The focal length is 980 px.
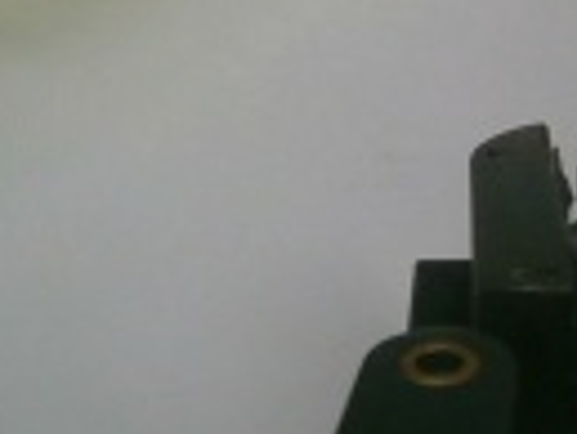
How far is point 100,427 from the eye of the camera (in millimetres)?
173

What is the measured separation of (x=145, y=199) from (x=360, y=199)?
40mm

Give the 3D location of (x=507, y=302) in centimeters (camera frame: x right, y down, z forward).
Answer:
(1.8, 0.7, 7.7)

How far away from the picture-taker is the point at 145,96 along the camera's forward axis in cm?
19.9

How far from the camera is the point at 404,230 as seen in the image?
6.76 inches

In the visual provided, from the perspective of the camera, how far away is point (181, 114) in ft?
0.639

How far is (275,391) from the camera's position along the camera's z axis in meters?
0.166

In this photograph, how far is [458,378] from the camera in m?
0.071

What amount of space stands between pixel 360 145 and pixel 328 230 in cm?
1.8

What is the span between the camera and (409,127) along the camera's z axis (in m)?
0.180

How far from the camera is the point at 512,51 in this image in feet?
0.596

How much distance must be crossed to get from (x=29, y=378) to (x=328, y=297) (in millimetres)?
53

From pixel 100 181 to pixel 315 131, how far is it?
0.041 meters

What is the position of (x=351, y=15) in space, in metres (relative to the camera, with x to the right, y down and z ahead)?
(0.013, -0.040, 0.194)

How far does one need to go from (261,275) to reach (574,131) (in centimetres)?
6.2

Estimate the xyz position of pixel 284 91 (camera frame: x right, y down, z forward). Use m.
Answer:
(0.000, -0.024, 0.191)

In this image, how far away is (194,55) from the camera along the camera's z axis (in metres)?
0.200
